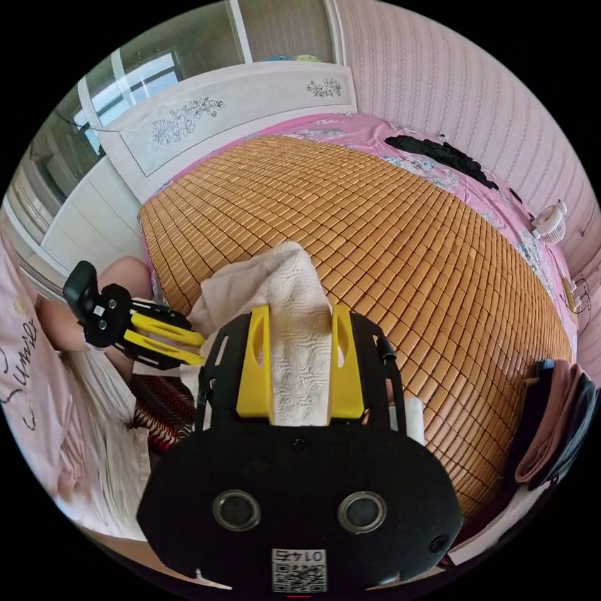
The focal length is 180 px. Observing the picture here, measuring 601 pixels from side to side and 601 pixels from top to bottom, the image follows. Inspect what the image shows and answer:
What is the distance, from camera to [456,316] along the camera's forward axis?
0.285m

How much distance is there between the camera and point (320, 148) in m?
0.636

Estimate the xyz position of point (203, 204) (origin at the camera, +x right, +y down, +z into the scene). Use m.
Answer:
(-0.348, -0.360, 0.515)

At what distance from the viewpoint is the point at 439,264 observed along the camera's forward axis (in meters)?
0.338

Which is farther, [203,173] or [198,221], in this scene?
[203,173]

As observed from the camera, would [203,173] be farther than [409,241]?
Yes

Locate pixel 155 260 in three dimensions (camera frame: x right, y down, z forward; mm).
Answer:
(-458, -141, 433)

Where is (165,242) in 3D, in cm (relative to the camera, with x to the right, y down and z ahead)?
(-44.6, -20.5, 45.8)

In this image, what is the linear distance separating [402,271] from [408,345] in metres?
0.160

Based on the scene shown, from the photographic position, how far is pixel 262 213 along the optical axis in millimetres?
444

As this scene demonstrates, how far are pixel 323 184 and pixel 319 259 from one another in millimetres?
307

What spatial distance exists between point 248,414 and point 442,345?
0.357m

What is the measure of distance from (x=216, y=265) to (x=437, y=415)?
54.6cm

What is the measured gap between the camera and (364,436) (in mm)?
45

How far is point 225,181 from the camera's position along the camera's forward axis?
0.571 m

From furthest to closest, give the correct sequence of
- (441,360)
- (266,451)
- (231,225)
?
1. (231,225)
2. (441,360)
3. (266,451)

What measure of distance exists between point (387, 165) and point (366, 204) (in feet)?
1.175

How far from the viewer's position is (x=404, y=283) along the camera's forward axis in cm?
32.8

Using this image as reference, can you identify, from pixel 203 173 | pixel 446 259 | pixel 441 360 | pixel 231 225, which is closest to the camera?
pixel 441 360

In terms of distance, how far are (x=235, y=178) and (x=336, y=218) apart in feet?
1.584

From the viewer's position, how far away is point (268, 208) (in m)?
0.453

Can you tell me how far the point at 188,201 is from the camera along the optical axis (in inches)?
21.60

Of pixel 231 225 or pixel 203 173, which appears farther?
pixel 203 173
